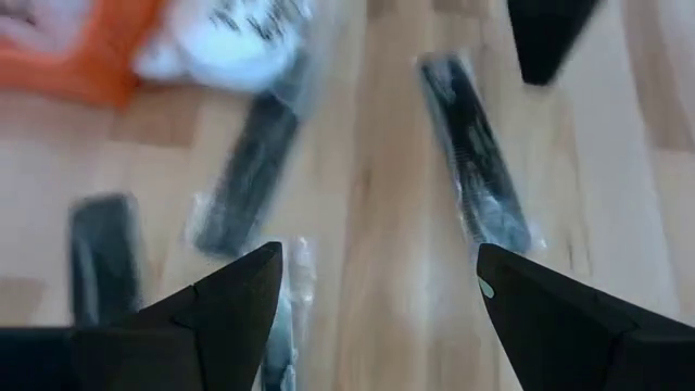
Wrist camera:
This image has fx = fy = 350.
How far from pixel 607,261 is pixel 248,168?
A. 14 cm B. 20 cm C. 10 cm

B.

Who is nearer to the camera, pixel 640,89 or pixel 179,78?
A. pixel 179,78 B. pixel 640,89

A.

Give the depth of pixel 548,135 relative to the camera.
A. 57 cm B. 21 cm C. 35 cm D. 13 cm

B.

So how far away from us is pixel 607,261 in this picture?
A. 19 cm B. 10 cm

A.

Estimate depth: pixel 555,124.
A. 22 cm B. 13 cm

A.

How much is the distance from pixel 640,89 to pixel 158,101?
A. 30 cm B. 46 cm C. 20 cm D. 13 cm

A.

Guess how far pixel 158,101 is from the lens.
A. 36 cm B. 64 cm C. 20 cm D. 114 cm

C.

